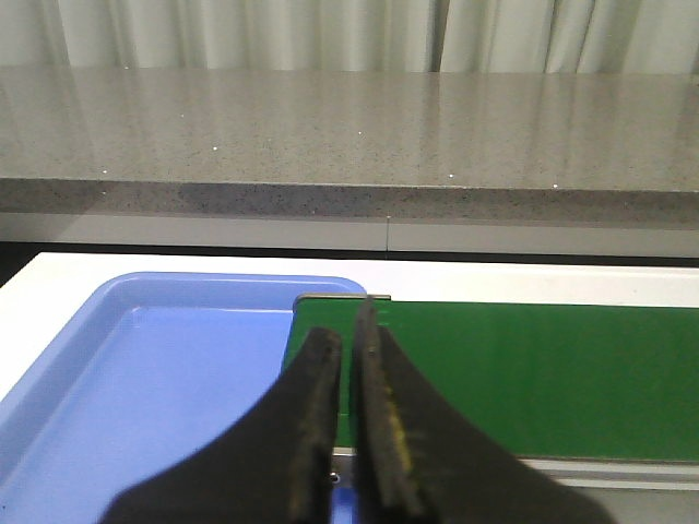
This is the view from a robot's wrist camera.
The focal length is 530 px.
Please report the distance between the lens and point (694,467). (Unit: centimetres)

29.7 centimetres or so.

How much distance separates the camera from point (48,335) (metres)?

I'd say 0.500 metres.

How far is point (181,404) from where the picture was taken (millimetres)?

I'd estimate 423 millimetres.

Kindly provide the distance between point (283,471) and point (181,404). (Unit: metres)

They're about 0.398 metres apart.

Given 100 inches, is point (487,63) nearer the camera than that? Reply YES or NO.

YES

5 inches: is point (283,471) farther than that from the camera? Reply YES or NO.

NO

